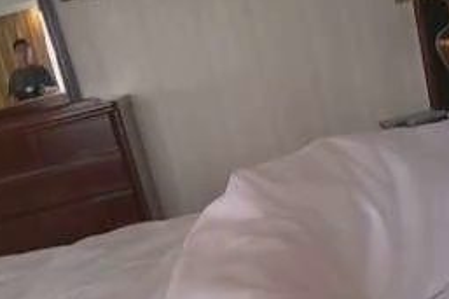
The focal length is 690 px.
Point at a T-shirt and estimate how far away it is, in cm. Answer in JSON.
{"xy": [28, 81], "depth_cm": 339.3}
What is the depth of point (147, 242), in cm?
154.1
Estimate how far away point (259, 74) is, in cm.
353.0
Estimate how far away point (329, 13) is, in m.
3.481
